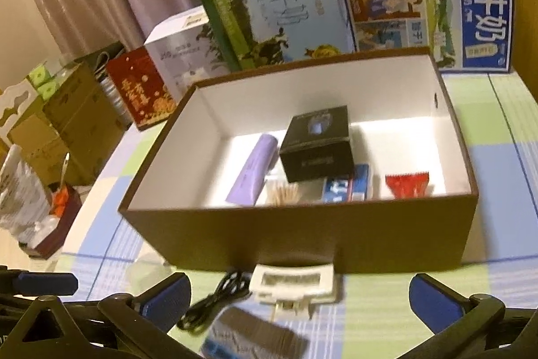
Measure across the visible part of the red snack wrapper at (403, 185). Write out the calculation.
True span ≈ 4.5 cm
Opposite edges: (388, 187), (427, 184)
Span in pixels = √((427 - 388)² + (187 - 184)²) = 39 px
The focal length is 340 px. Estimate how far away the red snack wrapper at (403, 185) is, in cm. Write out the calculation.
Depth = focal length · true span / span in pixels = 340 · 4.5 / 39 = 39.2 cm
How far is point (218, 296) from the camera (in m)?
0.35
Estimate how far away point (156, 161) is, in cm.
38.4
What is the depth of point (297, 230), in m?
0.29
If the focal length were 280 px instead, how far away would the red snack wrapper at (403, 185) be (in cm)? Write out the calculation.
Depth = focal length · true span / span in pixels = 280 · 4.5 / 39 = 32.3 cm
